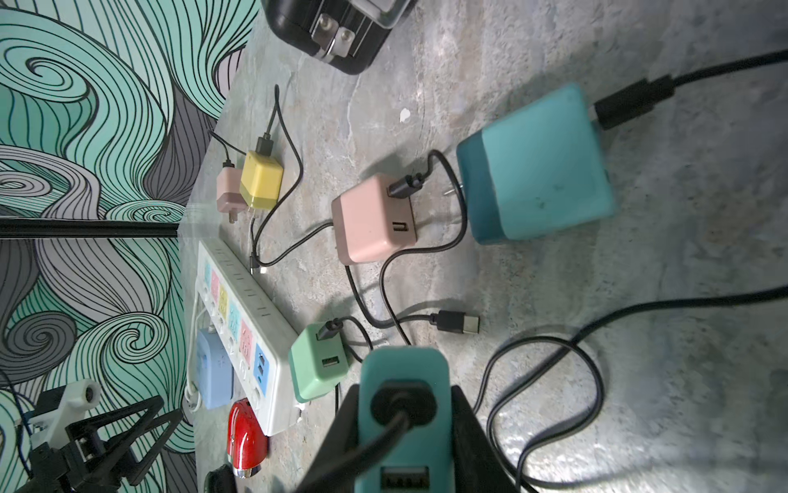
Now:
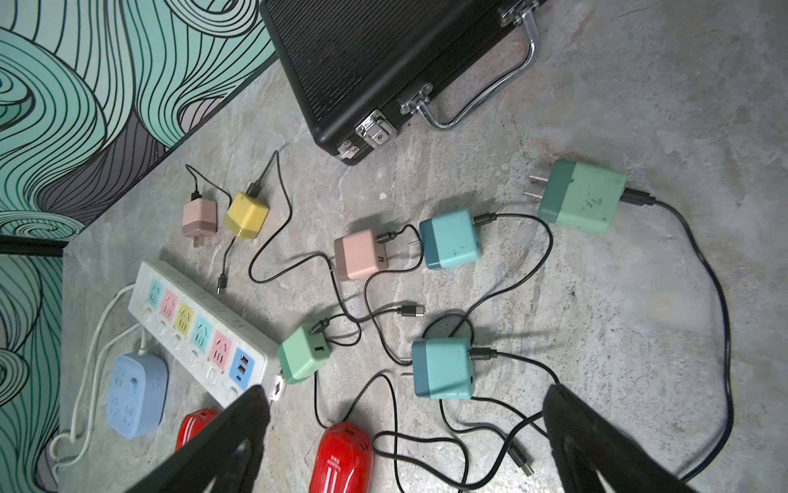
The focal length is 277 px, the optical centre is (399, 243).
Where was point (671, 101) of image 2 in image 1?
out of view
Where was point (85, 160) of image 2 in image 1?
[160, 146]
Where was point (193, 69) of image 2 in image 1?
[206, 20]
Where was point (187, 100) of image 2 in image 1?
[215, 59]
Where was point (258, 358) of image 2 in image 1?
[271, 360]
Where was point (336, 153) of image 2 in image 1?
[314, 47]
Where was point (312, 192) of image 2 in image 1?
[319, 134]
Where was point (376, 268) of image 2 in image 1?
[388, 243]
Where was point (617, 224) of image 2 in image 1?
out of view
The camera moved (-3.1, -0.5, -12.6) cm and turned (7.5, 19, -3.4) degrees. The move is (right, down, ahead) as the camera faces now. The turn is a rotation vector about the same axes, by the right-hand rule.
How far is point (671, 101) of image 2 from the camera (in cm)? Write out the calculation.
In image 1: out of view, so can't triangulate
Estimated depth ≈ 20.0 cm
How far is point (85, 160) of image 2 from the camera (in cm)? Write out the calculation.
In image 1: (160, 146)
Lens distortion: small
With the camera's turn undone = (160, 146) rotated by (-7.5, -19, 3.4) degrees = (-43, 127)
Parallax in x = -43 − 85 = -128 px
Pixels from centre = -43 − 399 = -442 px
Depth = (focal length × move right − pixels from centre × move ahead) / parallax = (277 × (-3.1) − (-442) × (-12.6)) / (-128) = (-858.7 − 5569.2) / (-128) = -6427.9 / (-128) = 50.2 cm
